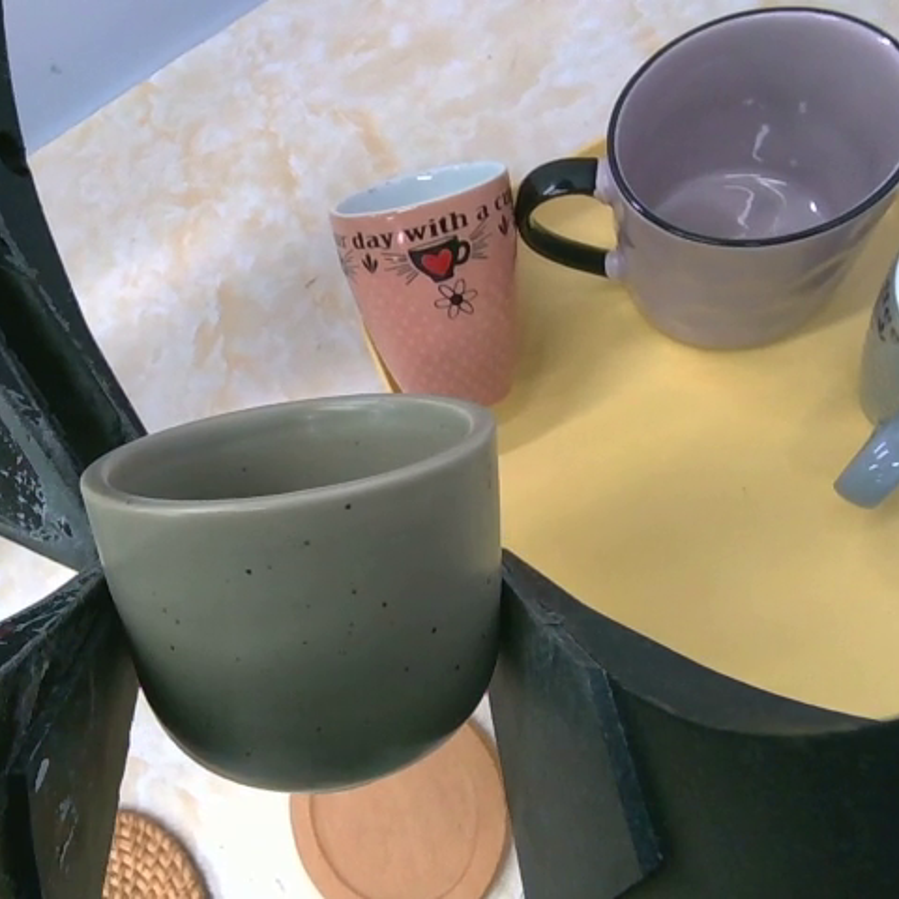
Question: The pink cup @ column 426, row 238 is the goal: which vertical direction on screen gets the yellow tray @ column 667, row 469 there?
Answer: up

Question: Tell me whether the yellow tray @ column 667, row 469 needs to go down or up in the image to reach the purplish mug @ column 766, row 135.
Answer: up

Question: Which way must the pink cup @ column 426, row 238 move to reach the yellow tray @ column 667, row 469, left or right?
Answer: right

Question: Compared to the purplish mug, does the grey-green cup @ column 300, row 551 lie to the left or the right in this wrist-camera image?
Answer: left

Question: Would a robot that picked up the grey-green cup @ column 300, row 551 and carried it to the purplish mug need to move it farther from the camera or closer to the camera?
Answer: farther

